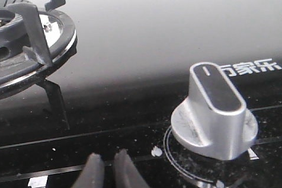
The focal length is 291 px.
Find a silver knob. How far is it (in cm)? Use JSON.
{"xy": [213, 117], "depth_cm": 12.9}
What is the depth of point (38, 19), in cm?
23.4
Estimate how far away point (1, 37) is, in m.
0.284
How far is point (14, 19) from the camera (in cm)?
30.2
